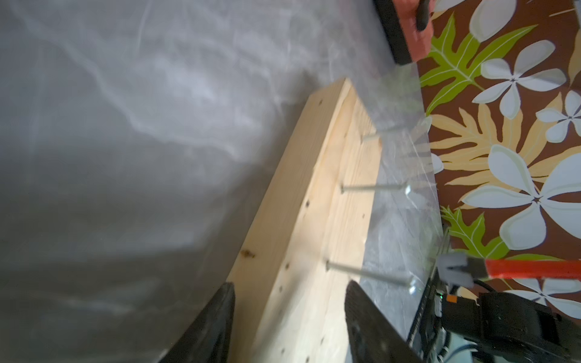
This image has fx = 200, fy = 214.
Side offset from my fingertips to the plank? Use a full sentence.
The left/right gap between the gripper fingers and the plank measures 0.5 inches to the right.

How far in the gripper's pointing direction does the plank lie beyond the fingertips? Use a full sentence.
The along-axis distance from the fingertips to the plank works out to 1.2 inches.

